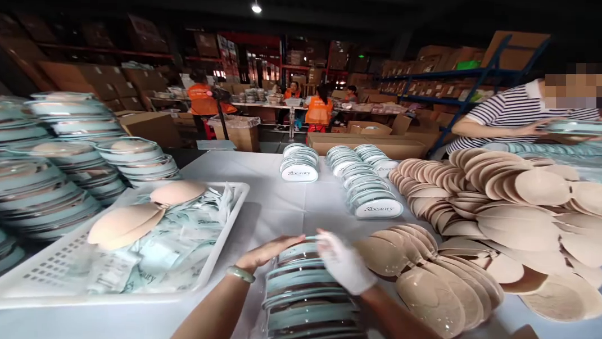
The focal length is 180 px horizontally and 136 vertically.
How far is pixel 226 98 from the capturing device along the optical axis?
2193mm

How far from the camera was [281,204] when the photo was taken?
667mm

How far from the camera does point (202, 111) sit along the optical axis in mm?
2319

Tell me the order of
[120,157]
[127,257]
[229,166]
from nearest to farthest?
[127,257] < [120,157] < [229,166]

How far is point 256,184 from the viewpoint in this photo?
2.633 ft

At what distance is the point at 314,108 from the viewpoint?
3169 mm

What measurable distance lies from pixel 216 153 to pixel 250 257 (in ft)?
3.319

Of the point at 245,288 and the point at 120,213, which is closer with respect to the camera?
the point at 245,288

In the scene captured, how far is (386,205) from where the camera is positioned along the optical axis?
0.569 m

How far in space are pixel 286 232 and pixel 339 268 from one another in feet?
0.857

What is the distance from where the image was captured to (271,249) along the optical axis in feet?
1.153

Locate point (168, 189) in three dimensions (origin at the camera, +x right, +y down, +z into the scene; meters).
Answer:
(-0.360, 0.075, 0.509)

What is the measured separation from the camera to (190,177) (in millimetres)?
839

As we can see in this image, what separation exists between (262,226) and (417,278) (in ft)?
1.421

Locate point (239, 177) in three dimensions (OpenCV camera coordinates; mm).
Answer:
(-286, 54, 862)

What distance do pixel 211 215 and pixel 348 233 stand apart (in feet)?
1.251

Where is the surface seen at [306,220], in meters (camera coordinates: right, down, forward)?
(0.019, 0.227, 0.589)

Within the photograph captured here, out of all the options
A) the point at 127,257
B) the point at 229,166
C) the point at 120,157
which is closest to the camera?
the point at 127,257

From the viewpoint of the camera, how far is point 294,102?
3564 mm

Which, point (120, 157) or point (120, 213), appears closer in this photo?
point (120, 213)

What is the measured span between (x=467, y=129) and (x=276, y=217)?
1.136 m

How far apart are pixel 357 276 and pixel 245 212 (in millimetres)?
446
